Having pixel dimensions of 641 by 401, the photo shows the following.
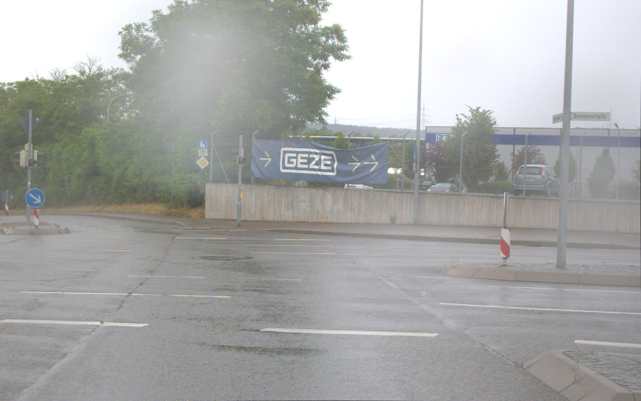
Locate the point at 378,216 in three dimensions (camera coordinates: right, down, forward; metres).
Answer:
(2.17, 0.73, 41.15)

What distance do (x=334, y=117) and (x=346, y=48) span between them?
3121 millimetres

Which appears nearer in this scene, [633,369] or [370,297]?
[633,369]

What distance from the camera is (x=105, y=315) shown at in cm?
1331

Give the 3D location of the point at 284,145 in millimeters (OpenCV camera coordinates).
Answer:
(-1304, -1950, 44503)

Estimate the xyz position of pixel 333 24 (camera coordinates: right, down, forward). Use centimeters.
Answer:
(68, -767, 5144)

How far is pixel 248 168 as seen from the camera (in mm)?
48953

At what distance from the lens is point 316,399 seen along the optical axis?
807cm

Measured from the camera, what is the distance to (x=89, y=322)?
12462mm

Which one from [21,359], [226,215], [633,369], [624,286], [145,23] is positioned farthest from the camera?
[145,23]

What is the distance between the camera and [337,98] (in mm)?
49298

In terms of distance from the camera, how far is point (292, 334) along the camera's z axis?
1146cm

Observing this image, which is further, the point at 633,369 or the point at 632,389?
the point at 633,369

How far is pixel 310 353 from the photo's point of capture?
1035 centimetres

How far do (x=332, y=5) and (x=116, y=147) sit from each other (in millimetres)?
30221

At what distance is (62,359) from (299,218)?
33871 millimetres

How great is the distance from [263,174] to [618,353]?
35074 millimetres

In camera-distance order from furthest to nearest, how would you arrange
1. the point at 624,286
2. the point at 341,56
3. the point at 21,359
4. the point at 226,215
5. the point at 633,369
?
the point at 341,56
the point at 226,215
the point at 624,286
the point at 21,359
the point at 633,369

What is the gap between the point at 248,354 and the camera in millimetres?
10232

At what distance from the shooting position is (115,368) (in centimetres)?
948

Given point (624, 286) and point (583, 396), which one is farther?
point (624, 286)

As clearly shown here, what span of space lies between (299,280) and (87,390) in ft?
32.9

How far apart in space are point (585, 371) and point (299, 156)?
35.9 m
